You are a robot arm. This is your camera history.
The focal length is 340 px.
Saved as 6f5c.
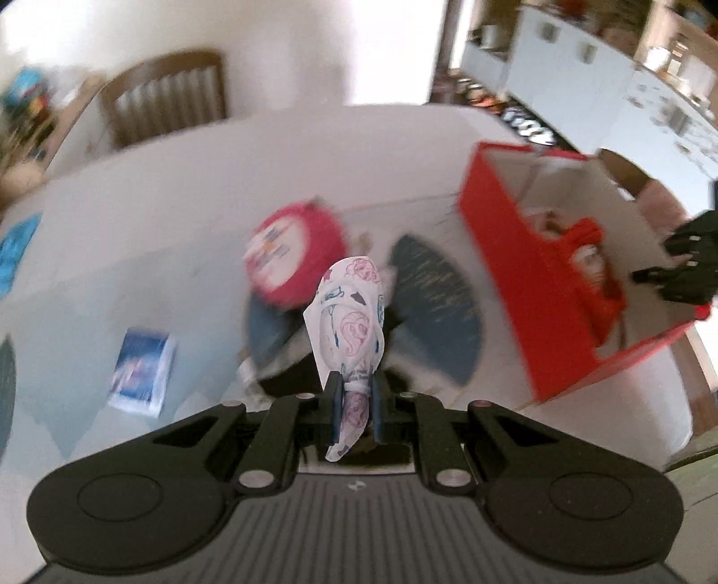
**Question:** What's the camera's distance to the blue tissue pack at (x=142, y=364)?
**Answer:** I'd say 10.4 inches.

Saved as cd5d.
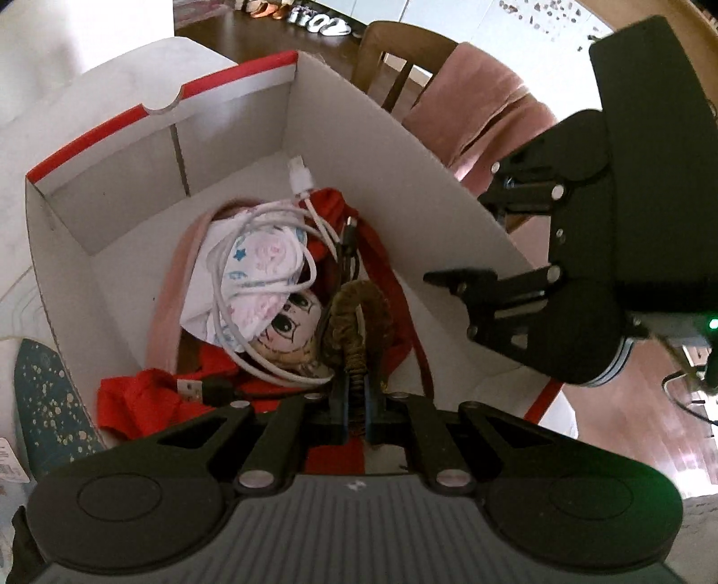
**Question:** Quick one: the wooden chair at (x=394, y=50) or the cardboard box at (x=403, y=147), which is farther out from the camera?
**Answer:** The wooden chair sits farther back.

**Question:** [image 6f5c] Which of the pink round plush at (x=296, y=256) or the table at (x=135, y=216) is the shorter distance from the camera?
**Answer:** Should be the pink round plush.

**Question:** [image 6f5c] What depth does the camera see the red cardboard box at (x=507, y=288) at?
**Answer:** Approximately 13.7 inches.

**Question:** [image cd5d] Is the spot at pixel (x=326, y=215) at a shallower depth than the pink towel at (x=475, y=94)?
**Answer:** yes

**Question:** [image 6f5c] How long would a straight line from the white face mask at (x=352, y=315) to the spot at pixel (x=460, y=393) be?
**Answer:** 7.8 inches or so.

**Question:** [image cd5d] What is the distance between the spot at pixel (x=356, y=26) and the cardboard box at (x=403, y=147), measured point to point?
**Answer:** Somewhere around 87.1 inches.

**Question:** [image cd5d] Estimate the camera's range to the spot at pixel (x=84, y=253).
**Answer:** Approximately 7.8 inches.

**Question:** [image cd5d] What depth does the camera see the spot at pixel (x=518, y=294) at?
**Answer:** About 5.6 inches.

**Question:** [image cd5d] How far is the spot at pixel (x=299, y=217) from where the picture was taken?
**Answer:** That's 7.9 inches.

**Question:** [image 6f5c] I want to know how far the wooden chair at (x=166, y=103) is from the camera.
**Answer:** That's 35.6 inches.

